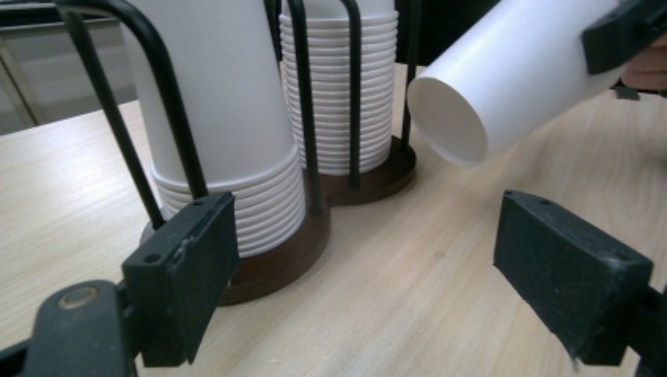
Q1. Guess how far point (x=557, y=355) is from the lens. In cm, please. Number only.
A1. 13.6

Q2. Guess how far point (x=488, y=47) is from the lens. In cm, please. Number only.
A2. 15.4

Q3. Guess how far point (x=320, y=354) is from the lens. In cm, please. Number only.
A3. 14.1

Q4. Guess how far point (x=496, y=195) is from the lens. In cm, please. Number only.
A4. 23.3

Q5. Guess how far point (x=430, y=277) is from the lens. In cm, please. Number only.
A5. 17.4

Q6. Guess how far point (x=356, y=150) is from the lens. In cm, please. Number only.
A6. 21.3

